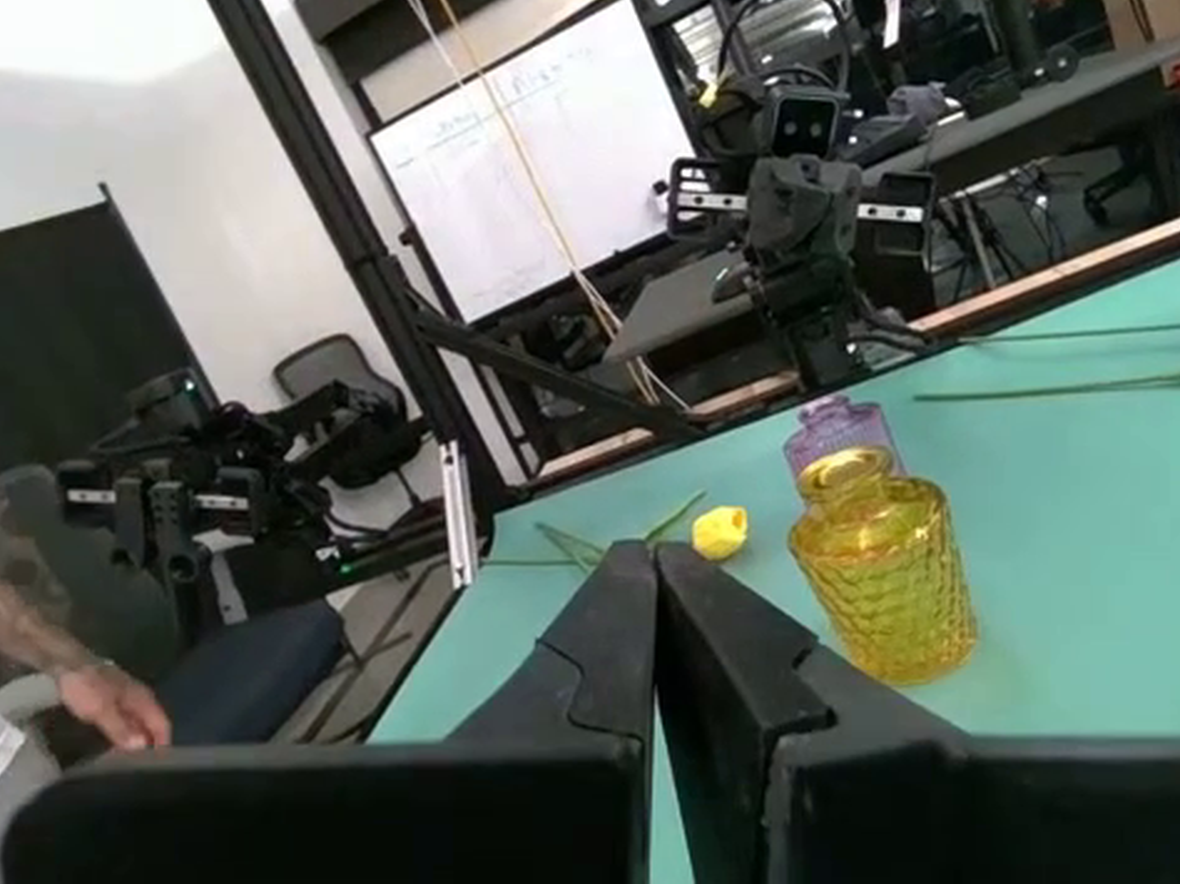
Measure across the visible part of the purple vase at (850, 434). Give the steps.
Real size ≈ 5.9 cm
Endpoints: (792, 436), (889, 434)
Size in pixels = √((889 − 792)² + (436 − 434)²) = 97 px
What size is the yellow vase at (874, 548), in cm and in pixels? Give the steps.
Real size ≈ 11.0 cm
Endpoints: (852, 452), (905, 683)
Size in pixels = √((905 − 852)² + (683 − 452)²) = 237 px
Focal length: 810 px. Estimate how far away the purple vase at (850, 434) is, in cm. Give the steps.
Depth = focal length × real size ÷ size in pixels = 810 × 5.9 ÷ 97 = 49.3 cm
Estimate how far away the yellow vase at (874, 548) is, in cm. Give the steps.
Depth = focal length × real size ÷ size in pixels = 810 × 11.0 ÷ 237 = 37.6 cm
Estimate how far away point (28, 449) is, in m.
2.39
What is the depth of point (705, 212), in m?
0.57
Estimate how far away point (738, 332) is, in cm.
113.7
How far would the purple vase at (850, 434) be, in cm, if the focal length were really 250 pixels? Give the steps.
Depth = focal length × real size ÷ size in pixels = 250 × 5.9 ÷ 97 = 15.2 cm
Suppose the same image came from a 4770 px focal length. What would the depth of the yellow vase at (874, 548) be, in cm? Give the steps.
Depth = focal length × real size ÷ size in pixels = 4770 × 11.0 ÷ 237 = 221.4 cm
